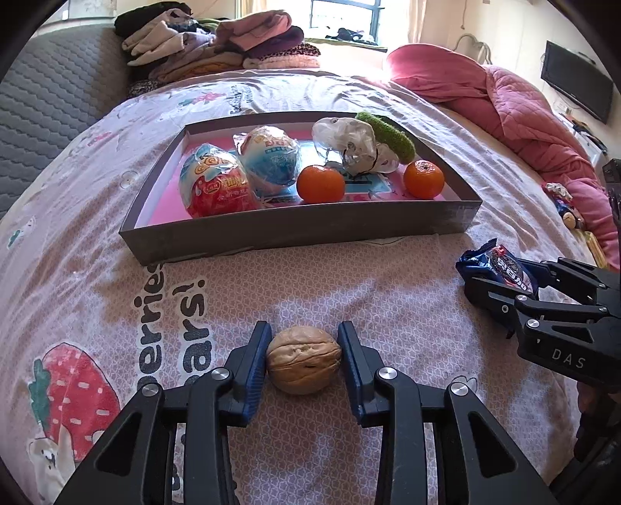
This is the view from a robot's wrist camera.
Which sits in front relative to the camera, the grey tray at pixel (295, 229) or pixel (172, 105)? the grey tray at pixel (295, 229)
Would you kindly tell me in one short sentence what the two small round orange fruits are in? The two orange fruits are in the dark tray with the pink inside.
How far is the packet at pixel (501, 268) from me, looking through this camera? approximately 13.0 centimetres
Let me check the distance from the grey tray at pixel (295, 229) to the walnut at pixel (303, 359). approximately 9.0 centimetres
What is the depth separation between the walnut at pixel (303, 359) and pixel (349, 244), the farther of the two? approximately 7.7 centimetres
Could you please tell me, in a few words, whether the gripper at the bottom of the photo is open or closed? Partly open, around an object
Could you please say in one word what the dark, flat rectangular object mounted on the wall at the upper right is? Television
